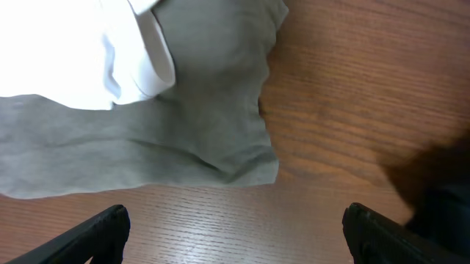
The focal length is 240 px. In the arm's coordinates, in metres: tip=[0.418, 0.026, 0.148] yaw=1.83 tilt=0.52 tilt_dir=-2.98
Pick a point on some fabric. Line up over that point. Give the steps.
Fabric: at (185, 138)
Where the gripper would land: (229, 185)
Offset right in the picture ≈ -0.033 m
Offset up in the picture ≈ 0.033 m
Picture right, in the arm's axes = (cos(yaw), sin(yaw)) = (cos(1.83), sin(1.83)) = (-0.256, 0.967)
Picture up, in the arm's axes = (-sin(yaw), cos(yaw)) = (-0.967, -0.256)
Move = offset right * picture right + offset up * picture up = -0.033 * (-0.256, 0.967) + 0.033 * (-0.967, -0.256) = (-0.023, -0.040) m
Target = tip + move = (0.418, 0.026) + (-0.023, -0.040) = (0.395, -0.014) m
Distance to move = sqrt((-0.023)^2 + (-0.040)^2) = 0.046 m
Lined up to begin with (within 0.02 m)? 0.046 >= 0.02, so no
